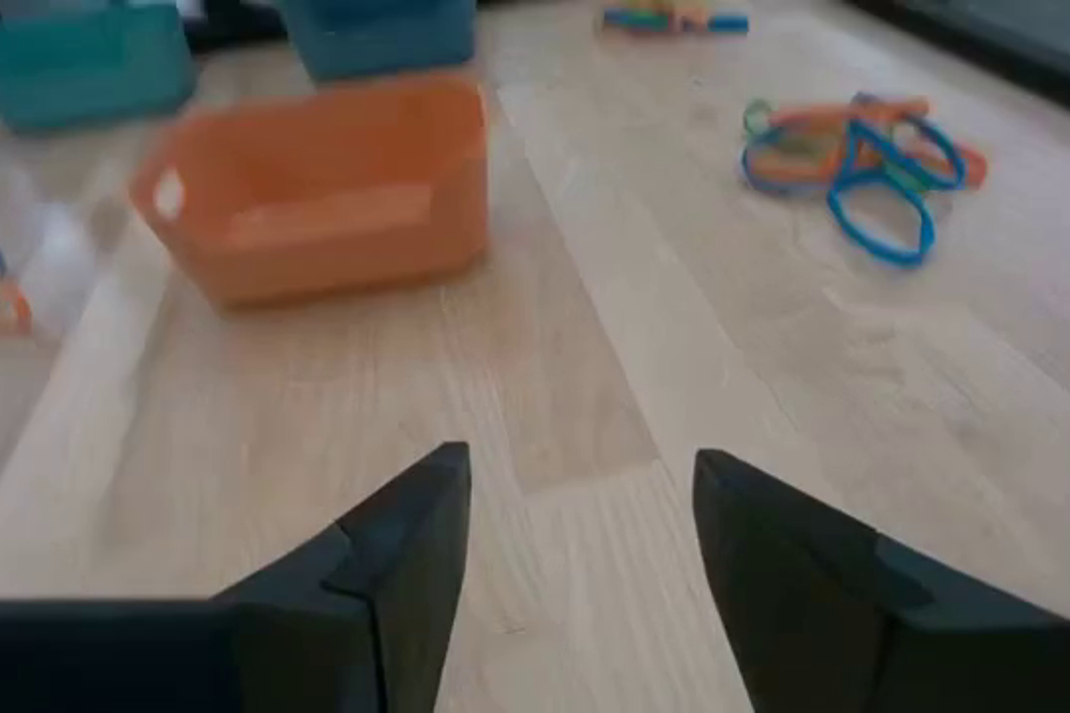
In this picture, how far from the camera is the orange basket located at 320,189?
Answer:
around 348 millimeters
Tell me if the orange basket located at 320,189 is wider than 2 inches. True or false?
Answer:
true
